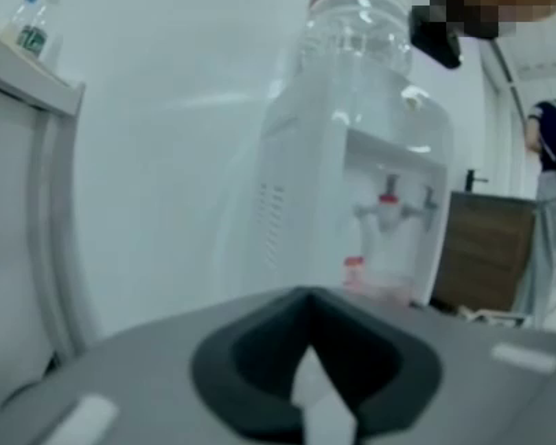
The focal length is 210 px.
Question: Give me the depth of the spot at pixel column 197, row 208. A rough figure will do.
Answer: 48 cm

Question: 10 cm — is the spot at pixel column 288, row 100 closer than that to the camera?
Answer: no

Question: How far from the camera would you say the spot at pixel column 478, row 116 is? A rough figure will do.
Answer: 103 cm

